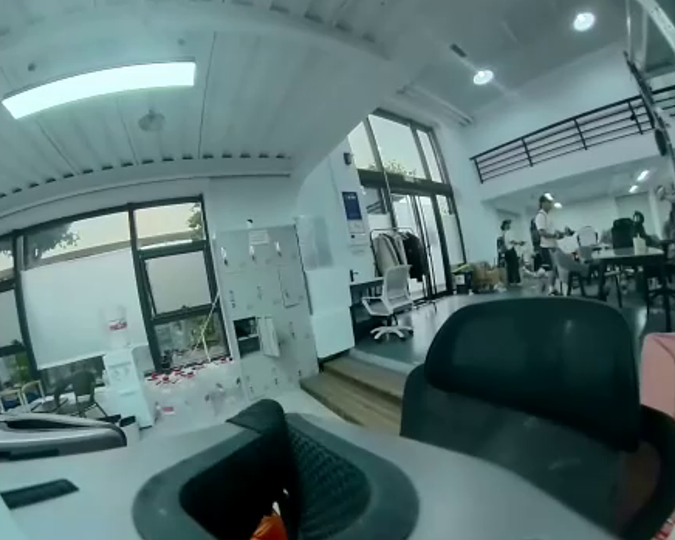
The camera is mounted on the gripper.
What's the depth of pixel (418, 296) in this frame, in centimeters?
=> Estimated at 482.3 cm.
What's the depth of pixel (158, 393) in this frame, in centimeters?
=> Estimated at 163.7 cm.
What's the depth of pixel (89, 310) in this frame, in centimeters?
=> Estimated at 181.6 cm.
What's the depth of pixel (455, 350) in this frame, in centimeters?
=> Estimated at 39.4 cm.
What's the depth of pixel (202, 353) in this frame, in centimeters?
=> Estimated at 259.5 cm.
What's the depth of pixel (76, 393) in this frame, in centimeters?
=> Estimated at 129.7 cm.
